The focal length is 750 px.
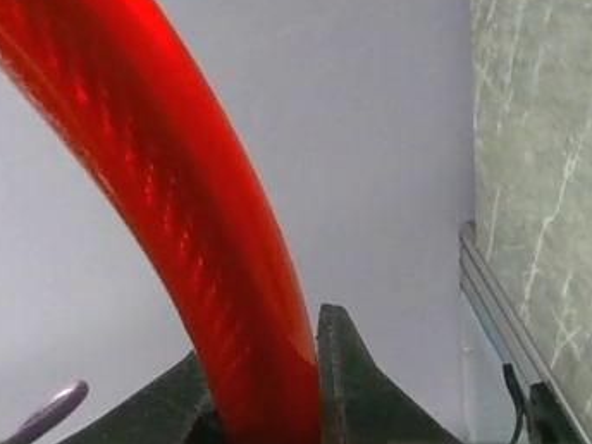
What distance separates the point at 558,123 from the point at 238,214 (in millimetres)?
421

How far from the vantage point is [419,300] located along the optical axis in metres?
0.758

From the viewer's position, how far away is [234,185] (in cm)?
7.0

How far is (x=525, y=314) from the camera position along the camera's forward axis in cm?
58.1

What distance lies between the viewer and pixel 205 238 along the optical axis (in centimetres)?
7.0

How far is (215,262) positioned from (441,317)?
72.6cm

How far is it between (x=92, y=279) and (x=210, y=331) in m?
0.663

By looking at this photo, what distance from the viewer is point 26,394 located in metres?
0.786

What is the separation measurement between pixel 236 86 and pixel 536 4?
262 millimetres

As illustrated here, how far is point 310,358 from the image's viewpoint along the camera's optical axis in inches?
3.50

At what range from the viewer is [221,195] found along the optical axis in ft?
0.225

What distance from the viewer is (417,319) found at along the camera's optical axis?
77.1 centimetres

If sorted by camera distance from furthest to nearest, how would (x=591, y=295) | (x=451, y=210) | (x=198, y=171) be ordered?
(x=451, y=210)
(x=591, y=295)
(x=198, y=171)

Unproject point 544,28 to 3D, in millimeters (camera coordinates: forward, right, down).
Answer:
(447, 151, -117)

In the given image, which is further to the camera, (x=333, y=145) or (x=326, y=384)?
(x=333, y=145)

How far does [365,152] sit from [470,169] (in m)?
0.102

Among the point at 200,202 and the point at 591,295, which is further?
the point at 591,295

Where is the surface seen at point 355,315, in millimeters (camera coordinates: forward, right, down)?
(762, 61, 96)

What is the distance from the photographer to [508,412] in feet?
2.152

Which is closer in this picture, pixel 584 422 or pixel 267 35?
pixel 584 422

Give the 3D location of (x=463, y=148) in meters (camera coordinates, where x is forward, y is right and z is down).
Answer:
(0.669, 0.152, -0.066)

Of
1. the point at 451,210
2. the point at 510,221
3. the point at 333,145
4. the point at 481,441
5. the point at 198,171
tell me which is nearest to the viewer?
the point at 198,171

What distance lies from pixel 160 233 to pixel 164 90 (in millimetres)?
14
